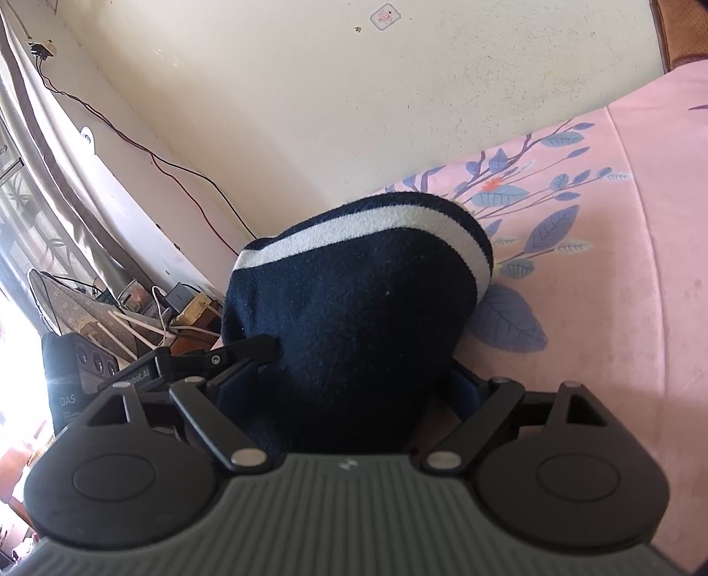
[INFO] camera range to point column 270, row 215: 67.9 centimetres
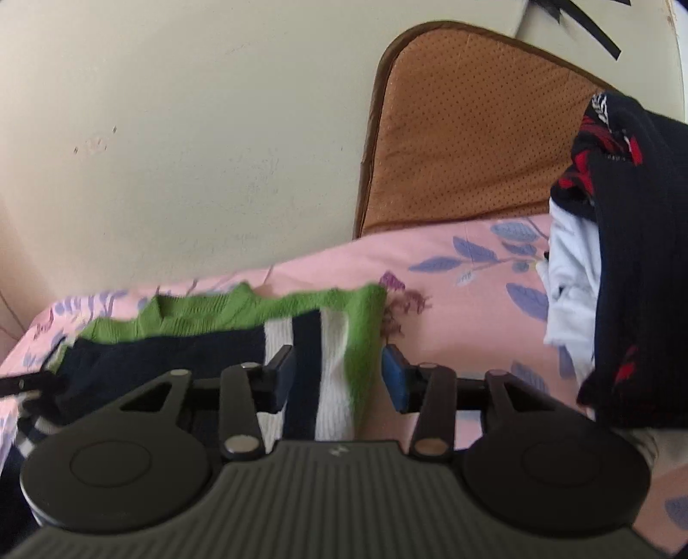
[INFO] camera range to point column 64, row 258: 40.6 centimetres
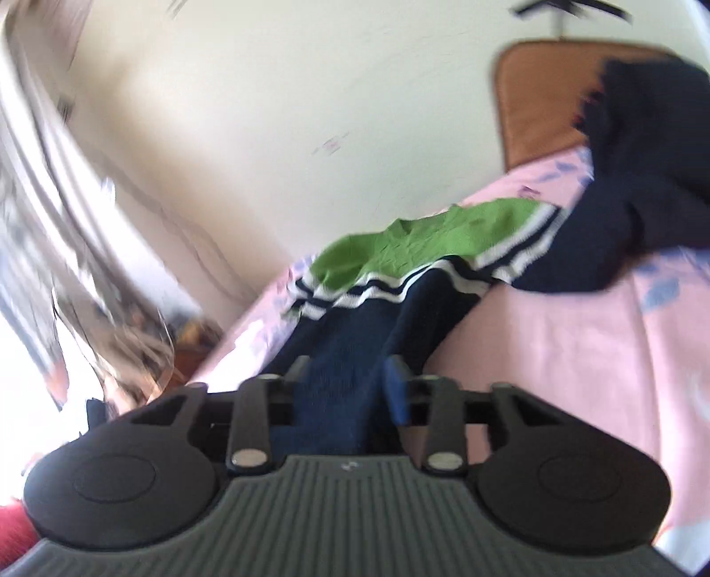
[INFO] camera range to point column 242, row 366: 55.7 centimetres
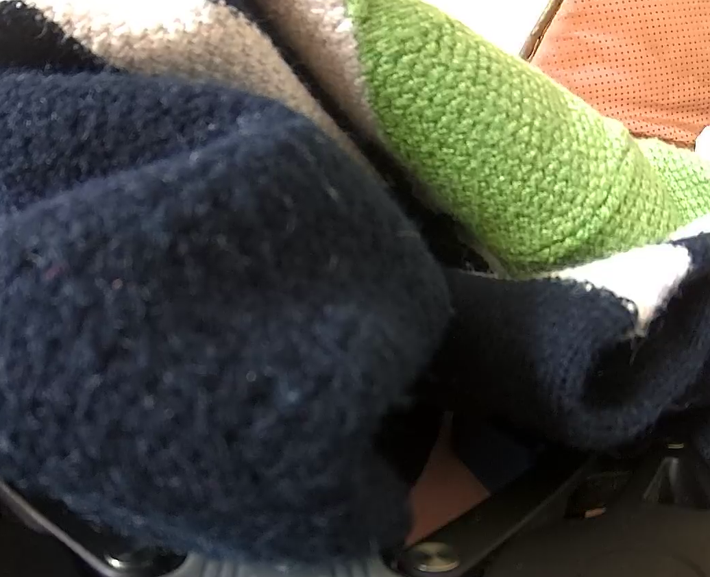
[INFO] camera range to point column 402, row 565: 5.8 centimetres
